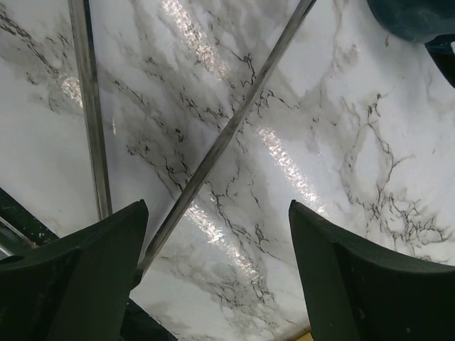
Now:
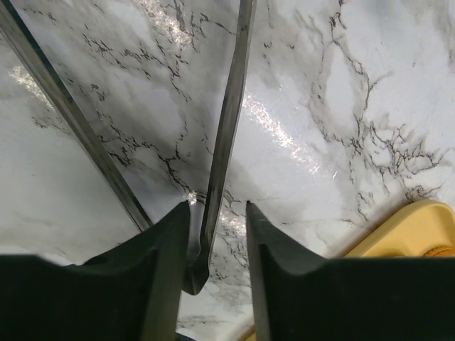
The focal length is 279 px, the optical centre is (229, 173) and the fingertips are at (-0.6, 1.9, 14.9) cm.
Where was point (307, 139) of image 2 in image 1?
[334, 198]
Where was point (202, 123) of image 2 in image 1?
[252, 171]
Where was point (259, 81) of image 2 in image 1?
[304, 146]
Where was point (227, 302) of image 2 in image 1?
[238, 329]
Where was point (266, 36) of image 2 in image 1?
[315, 113]
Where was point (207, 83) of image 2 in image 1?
[263, 141]
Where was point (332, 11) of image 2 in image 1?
[370, 101]
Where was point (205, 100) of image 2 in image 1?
[258, 154]
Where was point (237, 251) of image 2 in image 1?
[256, 284]
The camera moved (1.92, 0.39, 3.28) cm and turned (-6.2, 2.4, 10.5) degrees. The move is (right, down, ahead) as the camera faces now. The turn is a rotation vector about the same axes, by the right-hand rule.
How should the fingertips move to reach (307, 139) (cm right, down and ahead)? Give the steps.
Match in image 1: (334, 198)
Lens distortion: small
With the camera's turn undone = (334, 198) rotated by (6.2, -2.4, -10.5) degrees = (321, 150)
Shift in x = 321 - 307 = 14 px
Pixels from centre = 321 - 229 = 92 px
Depth = (focal length * move right - pixels from centre * move ahead) / shift = (279 * 1.92 - 92 * 3.28) / 14 = (535.68 - 301.76) / 14 = 233.92 / 14 = 16.7 cm
Right of the camera = (x - centre x) * depth / focal length = (307 - 229) * 16.7 / 279 = 4.7 cm
Down from the camera = (y - centre y) * depth / focal length = (139 - 173) * 16.7 / 279 = -2.0 cm
Offset = (right, down, depth) - fingertips = (4.7, -2.0, 16.7) - (-0.6, 1.9, 14.9) = (5.3, -3.9, 1.8) cm
Is that point where the fingertips would close? no
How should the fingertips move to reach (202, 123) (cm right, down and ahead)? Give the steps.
Match in image 1: (252, 171)
Lens distortion: small
With the camera's turn undone = (252, 171) rotated by (6.2, -2.4, -10.5) degrees = (237, 138)
Shift in x = 237 - 202 = 35 px
Pixels from centre = 237 - 229 = 8 px
Depth = (focal length * move right - pixels from centre * move ahead) / shift = (279 * 1.92 - 8 * 3.28) / 35 = (535.68 - 26.24) / 35 = 509.44 / 35 = 14.6 cm
Right of the camera = (x - centre x) * depth / focal length = (202 - 229) * 14.6 / 279 = -1.4 cm
Down from the camera = (y - centre y) * depth / focal length = (123 - 173) * 14.6 / 279 = -2.6 cm
Offset = (right, down, depth) - fingertips = (-1.4, -2.6, 14.6) - (-0.6, 1.9, 14.9) = (-0.8, -4.5, -0.3) cm
Is that point where the fingertips would close? no
